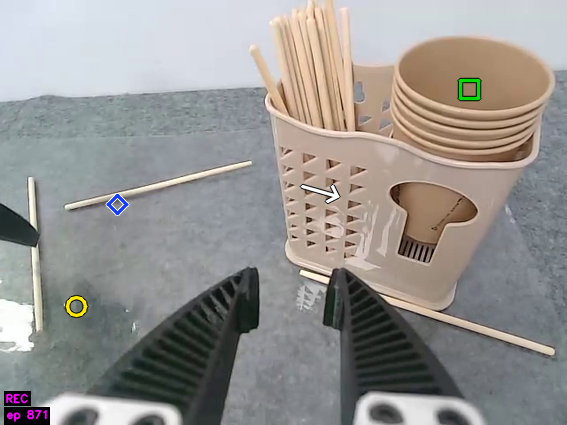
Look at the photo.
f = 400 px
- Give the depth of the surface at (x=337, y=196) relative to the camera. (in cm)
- around 25.8 centimetres
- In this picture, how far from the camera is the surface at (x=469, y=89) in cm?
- around 23.2 centimetres
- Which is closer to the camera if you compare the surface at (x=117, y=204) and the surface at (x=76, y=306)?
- the surface at (x=76, y=306)
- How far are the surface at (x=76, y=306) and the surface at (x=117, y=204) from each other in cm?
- around 10.9 centimetres
